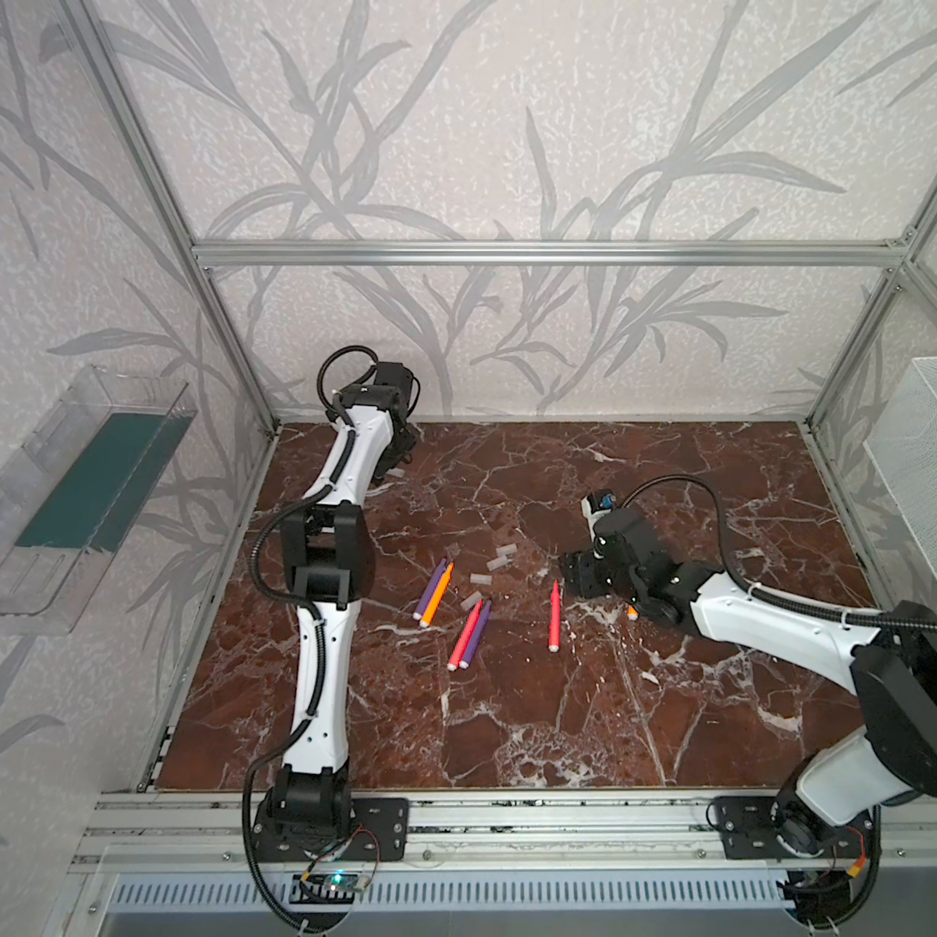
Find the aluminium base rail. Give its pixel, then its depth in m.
(127, 829), 0.766 m
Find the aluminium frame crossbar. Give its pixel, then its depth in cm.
(873, 255), 96.9 cm
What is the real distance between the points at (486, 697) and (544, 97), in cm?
87.5
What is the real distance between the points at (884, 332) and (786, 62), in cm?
51.8
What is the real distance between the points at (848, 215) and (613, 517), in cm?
67.6
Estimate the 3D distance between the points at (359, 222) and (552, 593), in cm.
69.4
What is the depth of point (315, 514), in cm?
67.9
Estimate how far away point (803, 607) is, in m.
0.537
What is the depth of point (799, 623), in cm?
52.6
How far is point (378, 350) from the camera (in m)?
1.147
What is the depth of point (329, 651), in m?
0.670
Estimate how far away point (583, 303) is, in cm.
107.2
